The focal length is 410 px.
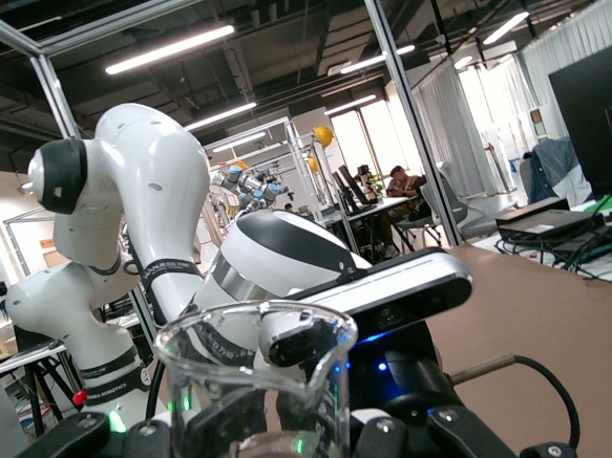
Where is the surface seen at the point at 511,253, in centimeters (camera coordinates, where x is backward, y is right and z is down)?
(-120.6, 61.3, 7.3)

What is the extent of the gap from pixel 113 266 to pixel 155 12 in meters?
1.040

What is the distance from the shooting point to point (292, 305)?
0.444 ft

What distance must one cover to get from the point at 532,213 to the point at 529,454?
1364mm

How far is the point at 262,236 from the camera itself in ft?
1.128

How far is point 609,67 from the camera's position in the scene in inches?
35.75

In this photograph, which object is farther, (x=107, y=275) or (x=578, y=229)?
(x=578, y=229)

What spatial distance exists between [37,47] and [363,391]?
1.564 m

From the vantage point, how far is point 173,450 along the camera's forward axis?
0.096 m

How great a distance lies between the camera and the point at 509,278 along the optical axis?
1.020 m

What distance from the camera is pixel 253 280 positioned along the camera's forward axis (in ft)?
1.106

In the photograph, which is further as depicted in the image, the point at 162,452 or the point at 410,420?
the point at 410,420

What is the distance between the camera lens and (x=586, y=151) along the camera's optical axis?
1.046 metres

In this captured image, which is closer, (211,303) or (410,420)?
(410,420)

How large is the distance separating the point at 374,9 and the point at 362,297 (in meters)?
1.425

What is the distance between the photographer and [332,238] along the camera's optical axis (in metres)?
0.352

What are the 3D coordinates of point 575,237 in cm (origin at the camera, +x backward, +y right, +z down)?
(-106.8, 71.3, 2.3)

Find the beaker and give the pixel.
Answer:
(255, 393)
